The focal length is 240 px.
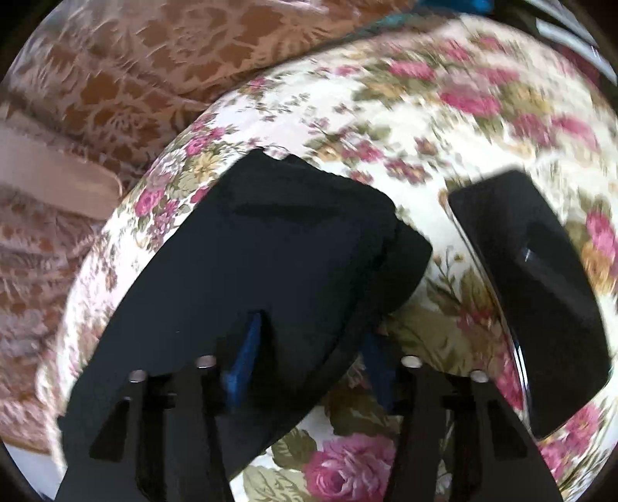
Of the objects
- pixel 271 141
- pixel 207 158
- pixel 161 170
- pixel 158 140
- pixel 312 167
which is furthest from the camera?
pixel 158 140

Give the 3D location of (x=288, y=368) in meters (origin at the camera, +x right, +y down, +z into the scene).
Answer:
(-0.010, 0.052, 0.103)

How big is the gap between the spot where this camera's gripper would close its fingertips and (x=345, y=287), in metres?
0.033

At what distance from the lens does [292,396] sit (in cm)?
9.9

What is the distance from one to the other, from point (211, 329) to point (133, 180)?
0.337 meters

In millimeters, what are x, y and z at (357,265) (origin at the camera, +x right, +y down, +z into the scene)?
(23, 3, 113)

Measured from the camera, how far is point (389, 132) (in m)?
0.159

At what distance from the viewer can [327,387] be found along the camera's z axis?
3.91 inches

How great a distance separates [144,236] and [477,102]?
37.3cm

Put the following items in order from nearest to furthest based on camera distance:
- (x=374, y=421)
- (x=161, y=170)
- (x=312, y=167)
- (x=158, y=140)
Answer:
(x=374, y=421)
(x=312, y=167)
(x=161, y=170)
(x=158, y=140)

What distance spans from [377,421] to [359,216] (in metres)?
0.103

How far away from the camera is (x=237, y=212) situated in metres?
0.150

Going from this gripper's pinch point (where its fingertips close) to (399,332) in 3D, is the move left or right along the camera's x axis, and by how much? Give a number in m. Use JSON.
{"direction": "right", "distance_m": 0.044}

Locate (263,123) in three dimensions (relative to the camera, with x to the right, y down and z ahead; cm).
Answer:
(-5.0, -14.6, 22.5)

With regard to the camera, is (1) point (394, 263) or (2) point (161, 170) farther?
(2) point (161, 170)

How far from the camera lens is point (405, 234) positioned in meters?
0.115

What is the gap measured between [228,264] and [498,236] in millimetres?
157

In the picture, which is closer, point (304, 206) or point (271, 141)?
point (304, 206)

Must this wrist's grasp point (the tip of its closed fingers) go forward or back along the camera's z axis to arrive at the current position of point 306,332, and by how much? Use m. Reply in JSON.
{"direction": "back", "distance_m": 0.022}

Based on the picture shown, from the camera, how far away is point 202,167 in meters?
0.233

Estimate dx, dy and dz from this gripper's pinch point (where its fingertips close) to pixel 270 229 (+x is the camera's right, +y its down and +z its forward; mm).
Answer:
(-24, -53, 7)

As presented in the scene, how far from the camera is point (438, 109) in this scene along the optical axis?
15.3 centimetres

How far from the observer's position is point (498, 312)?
0.092 meters

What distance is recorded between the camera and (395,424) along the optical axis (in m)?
0.085

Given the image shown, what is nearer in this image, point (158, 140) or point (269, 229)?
point (269, 229)

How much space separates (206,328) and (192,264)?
0.152ft

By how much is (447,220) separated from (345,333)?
0.086 metres
